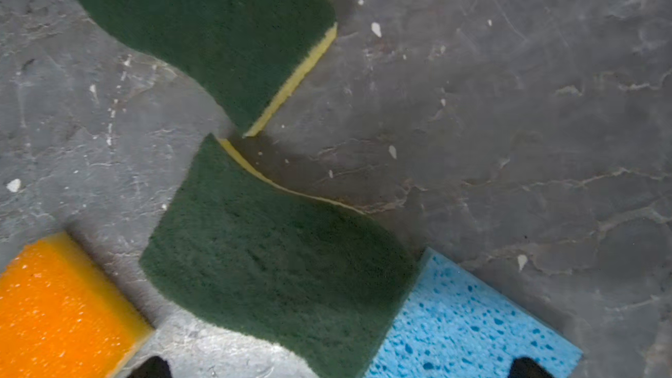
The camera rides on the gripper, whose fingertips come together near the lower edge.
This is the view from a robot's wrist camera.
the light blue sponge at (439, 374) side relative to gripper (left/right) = right
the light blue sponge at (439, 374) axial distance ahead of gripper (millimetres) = 38
